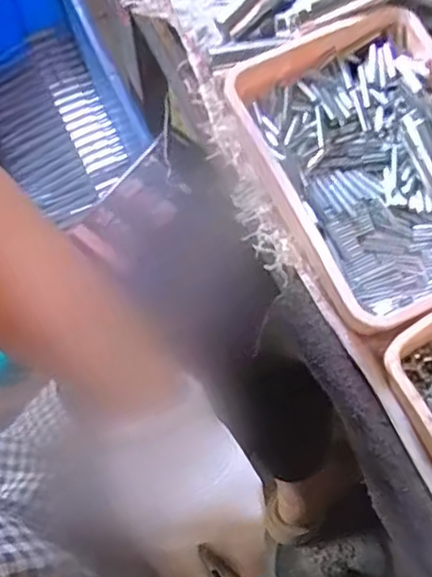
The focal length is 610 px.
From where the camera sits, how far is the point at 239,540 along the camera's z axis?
28.1 cm

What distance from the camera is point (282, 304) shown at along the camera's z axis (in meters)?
0.420

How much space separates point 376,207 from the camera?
0.427m

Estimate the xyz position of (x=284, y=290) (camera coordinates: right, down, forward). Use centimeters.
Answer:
(4.6, 0.6, 41.8)

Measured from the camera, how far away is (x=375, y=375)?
0.378m

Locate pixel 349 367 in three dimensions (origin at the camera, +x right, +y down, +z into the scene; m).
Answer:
(0.086, 0.053, 0.386)

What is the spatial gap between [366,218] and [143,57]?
1.147 ft

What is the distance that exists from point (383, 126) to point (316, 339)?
150 millimetres

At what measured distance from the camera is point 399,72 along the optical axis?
447 mm

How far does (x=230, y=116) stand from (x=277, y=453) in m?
0.377

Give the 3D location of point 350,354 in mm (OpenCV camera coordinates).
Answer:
(86, 45, 387)

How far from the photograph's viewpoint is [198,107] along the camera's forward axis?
470mm

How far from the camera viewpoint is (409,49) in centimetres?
45.2

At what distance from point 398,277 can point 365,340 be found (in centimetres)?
4.9

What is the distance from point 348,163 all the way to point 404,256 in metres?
0.075

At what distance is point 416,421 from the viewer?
0.358m

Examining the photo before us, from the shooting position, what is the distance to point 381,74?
451mm
